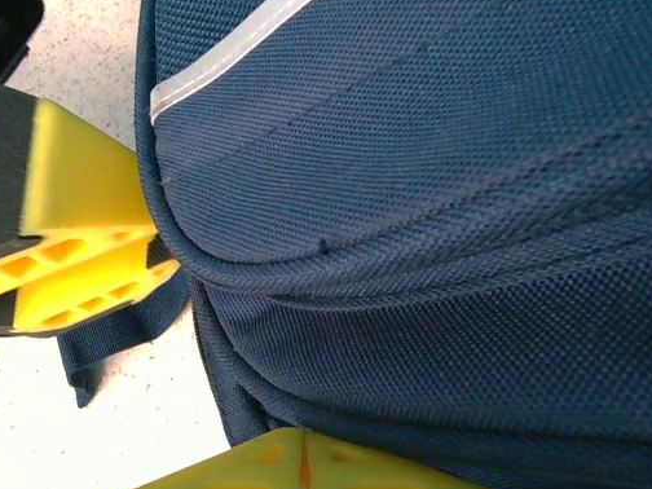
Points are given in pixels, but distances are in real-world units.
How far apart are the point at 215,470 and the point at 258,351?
1.30 inches

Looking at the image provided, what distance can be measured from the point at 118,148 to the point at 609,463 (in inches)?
4.77

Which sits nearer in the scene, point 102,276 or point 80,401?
point 102,276

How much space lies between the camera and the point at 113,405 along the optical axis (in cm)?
24.9

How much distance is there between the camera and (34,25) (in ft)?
0.61

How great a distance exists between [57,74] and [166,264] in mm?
273

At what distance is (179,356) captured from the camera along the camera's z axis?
0.24 meters

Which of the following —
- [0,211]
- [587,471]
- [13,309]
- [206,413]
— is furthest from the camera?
[206,413]

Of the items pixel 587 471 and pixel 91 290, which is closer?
pixel 587 471

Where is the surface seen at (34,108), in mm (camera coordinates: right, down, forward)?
(-69, -32, 116)

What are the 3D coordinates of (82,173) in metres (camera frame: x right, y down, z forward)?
(-0.058, -0.017, 0.119)

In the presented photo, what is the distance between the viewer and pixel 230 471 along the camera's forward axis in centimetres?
7.0

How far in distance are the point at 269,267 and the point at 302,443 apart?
1.17 inches

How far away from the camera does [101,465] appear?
0.792 ft

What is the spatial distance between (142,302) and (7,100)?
0.14 metres

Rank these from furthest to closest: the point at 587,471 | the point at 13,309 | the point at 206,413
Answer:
the point at 206,413 > the point at 13,309 > the point at 587,471

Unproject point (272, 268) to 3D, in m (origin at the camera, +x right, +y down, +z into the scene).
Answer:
(-0.009, 0.004, 0.088)

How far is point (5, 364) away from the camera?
0.29m

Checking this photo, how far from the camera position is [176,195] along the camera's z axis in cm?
10.7

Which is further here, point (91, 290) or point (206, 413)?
point (206, 413)

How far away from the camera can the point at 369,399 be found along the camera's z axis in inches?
3.37

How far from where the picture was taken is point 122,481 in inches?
9.20

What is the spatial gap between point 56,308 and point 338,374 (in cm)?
10.6
